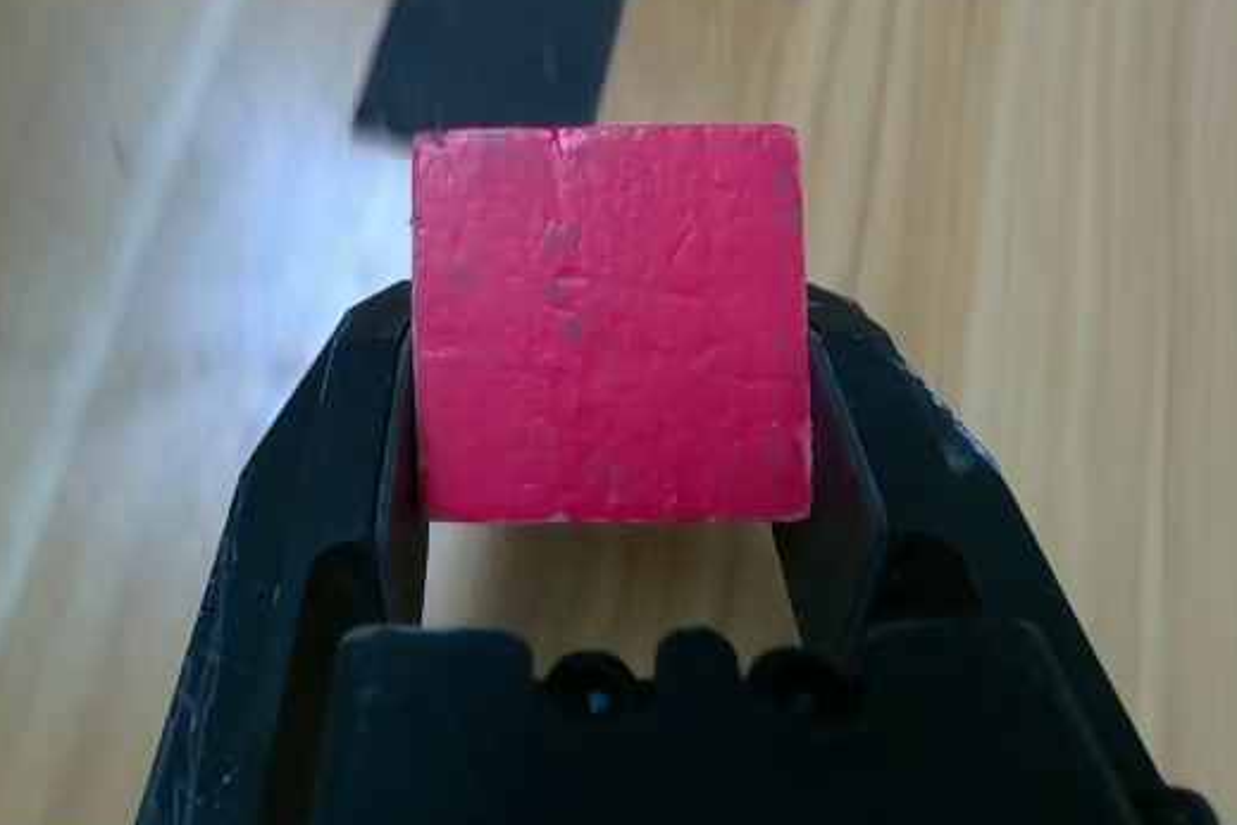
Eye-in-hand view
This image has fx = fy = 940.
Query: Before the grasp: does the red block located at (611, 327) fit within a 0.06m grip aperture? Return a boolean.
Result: true
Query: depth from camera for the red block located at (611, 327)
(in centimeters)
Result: 9.9cm
